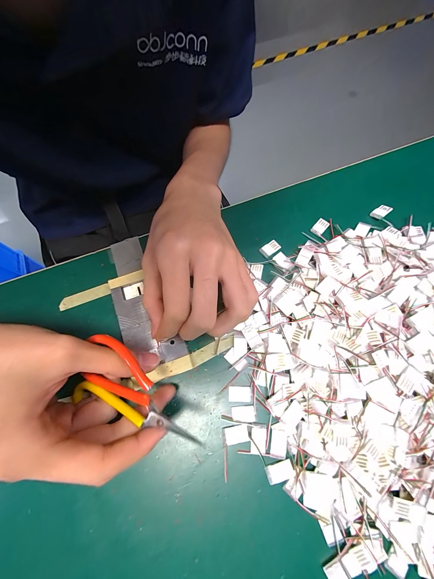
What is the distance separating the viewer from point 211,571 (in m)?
0.157

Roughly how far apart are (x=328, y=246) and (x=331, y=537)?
0.726 feet

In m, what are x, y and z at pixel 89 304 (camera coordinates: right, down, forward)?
(-0.120, 0.014, 0.218)

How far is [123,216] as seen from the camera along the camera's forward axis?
0.385m

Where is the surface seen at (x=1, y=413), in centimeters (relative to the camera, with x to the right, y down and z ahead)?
(-11.3, 6.5, 12.2)

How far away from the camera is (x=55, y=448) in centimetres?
12.1

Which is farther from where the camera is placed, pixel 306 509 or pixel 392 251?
pixel 392 251

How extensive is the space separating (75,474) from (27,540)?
0.363 ft

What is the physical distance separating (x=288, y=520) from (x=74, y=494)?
0.519ft

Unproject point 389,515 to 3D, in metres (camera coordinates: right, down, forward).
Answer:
(0.116, 0.152, 0.156)

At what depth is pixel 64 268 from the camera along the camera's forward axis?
0.230 m

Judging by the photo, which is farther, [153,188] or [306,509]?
[153,188]

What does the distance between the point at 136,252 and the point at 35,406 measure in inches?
5.68

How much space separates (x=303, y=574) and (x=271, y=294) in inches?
7.68

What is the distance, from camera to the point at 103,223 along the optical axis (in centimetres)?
39.3

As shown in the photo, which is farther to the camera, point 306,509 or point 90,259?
point 90,259

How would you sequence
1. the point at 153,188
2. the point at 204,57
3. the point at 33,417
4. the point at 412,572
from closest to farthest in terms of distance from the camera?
the point at 33,417 < the point at 412,572 < the point at 204,57 < the point at 153,188

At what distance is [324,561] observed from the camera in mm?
157

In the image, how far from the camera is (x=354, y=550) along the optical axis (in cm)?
15.6

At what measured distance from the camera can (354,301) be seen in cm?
19.0

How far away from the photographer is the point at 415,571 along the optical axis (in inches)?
6.05

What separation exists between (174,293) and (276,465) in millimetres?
150

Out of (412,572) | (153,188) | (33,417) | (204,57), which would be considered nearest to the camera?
(33,417)
